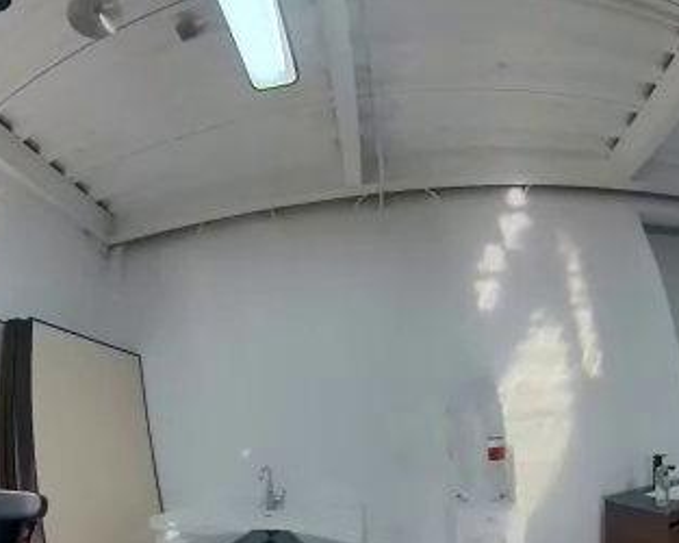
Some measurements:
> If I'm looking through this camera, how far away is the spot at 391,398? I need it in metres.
1.800 metres or so.
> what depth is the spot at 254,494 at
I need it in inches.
About 62.0 inches from the camera.
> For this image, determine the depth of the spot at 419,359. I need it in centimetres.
Its depth is about 189.6 centimetres.
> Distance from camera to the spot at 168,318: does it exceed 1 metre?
yes
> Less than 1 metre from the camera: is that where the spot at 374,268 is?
no
